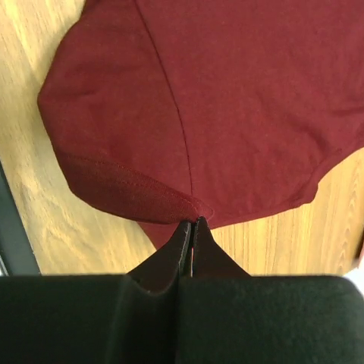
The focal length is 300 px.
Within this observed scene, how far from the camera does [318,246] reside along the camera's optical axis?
42.3 centimetres

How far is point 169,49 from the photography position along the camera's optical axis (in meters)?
0.221

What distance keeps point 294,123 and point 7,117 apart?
253 millimetres

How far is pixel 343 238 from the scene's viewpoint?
1.477 ft

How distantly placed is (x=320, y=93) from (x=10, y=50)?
28.0 cm

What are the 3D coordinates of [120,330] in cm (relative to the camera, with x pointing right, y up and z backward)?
(-0.7, -1.8, -3.6)

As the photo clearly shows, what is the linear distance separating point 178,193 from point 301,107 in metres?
0.200

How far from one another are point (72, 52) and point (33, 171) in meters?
0.082

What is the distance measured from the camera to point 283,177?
1.049ft

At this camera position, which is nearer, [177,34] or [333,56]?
[177,34]

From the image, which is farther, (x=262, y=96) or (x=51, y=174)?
(x=262, y=96)

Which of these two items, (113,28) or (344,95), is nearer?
(113,28)

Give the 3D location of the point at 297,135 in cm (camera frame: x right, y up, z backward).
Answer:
(12.4, 5.0, -31.2)

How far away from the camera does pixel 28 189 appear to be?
21.0 cm

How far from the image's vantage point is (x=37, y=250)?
23.0 cm

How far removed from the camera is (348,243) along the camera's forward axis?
0.464 meters

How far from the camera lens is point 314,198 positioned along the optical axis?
1.228 ft

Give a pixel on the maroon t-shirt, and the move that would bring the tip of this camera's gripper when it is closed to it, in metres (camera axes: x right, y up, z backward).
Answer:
[264, 99], offset (0.073, 0.099, -0.128)
